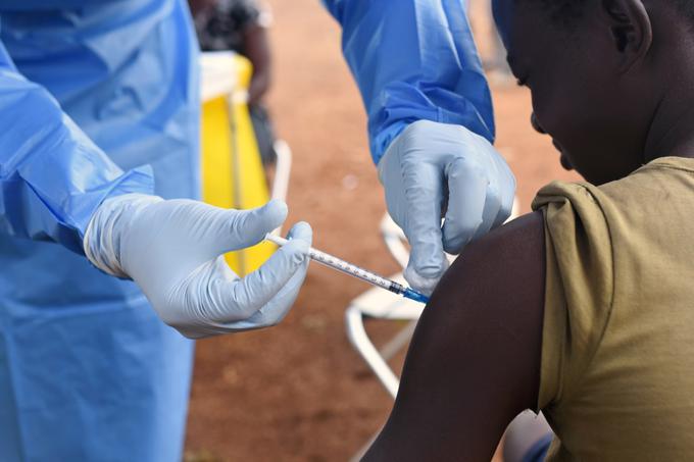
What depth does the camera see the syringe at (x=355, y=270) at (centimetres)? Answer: Roughly 99.1 cm.
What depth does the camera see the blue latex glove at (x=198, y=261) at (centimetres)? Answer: Roughly 97.5 cm.
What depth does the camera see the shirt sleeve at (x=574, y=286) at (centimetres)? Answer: Roughly 81.6 cm.
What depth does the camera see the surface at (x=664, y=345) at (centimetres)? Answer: Roughly 81.8 cm.
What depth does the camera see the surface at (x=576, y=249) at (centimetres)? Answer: Roughly 82.4 cm.
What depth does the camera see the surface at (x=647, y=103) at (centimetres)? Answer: Roughly 94.0 cm.
